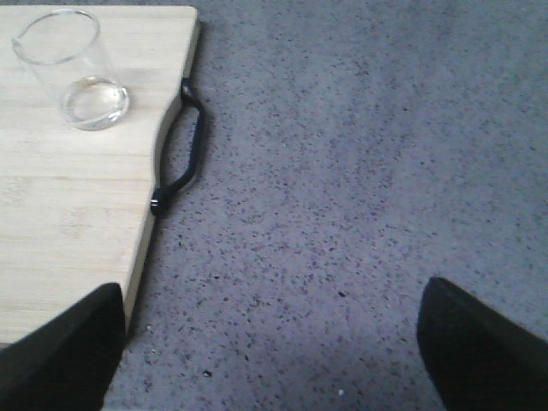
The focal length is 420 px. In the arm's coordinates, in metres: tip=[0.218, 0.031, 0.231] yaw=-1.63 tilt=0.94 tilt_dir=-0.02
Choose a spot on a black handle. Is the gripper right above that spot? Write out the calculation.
Black handle: pixel (163, 196)
Where the gripper would land: (293, 385)
Offset right in the picture ≈ -0.075 m
Offset up in the picture ≈ 0.107 m
Picture right, in the arm's axes = (cos(yaw), sin(yaw)) = (cos(-1.63), sin(-1.63)) = (-0.059, -0.998)
Picture up, in the arm's axes = (-sin(yaw), cos(yaw)) = (0.998, -0.059)
Move = offset right · picture right + offset up · picture up = -0.075 · (-0.059, -0.998) + 0.107 · (0.998, -0.059) = (0.111, 0.069) m
Target = tip + move = (0.218, 0.031) + (0.111, 0.069) = (0.329, 0.100) m
Distance to move = √(0.111² + 0.069²) = 0.131 m
Lined up (within 0.02 m)? 0.131 ≥ 0.02, so no
